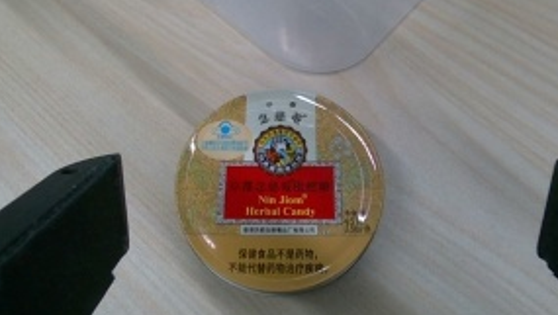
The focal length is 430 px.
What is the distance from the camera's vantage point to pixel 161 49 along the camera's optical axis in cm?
18.6

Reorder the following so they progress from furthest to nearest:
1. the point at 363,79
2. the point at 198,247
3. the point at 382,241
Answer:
1. the point at 363,79
2. the point at 382,241
3. the point at 198,247

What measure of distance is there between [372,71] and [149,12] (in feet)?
0.342

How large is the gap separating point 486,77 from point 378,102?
4.9cm

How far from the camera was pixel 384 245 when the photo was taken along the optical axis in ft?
0.518

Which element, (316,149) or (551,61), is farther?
(551,61)

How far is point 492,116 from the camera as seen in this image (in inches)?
6.83

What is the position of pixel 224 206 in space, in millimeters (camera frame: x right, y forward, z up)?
(-18, 140, -16)

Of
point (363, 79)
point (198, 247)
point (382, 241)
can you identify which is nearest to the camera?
point (198, 247)

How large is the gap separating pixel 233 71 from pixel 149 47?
40 millimetres

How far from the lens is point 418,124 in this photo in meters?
0.173

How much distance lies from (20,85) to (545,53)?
229 millimetres

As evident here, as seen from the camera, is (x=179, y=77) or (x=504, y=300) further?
(x=179, y=77)

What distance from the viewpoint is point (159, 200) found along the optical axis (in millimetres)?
165

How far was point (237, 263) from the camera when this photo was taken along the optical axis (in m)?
0.134

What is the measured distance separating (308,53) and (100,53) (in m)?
0.091

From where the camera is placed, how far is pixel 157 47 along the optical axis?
0.186 meters

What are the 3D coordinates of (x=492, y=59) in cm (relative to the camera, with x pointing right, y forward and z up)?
(9.3, 18.2, 4.3)

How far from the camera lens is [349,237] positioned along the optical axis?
0.136 metres

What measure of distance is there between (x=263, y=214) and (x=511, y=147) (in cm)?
10.6

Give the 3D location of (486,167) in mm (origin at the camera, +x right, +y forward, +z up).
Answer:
(82, 167, -4)

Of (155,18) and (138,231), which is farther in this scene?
(155,18)

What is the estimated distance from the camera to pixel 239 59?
184 mm
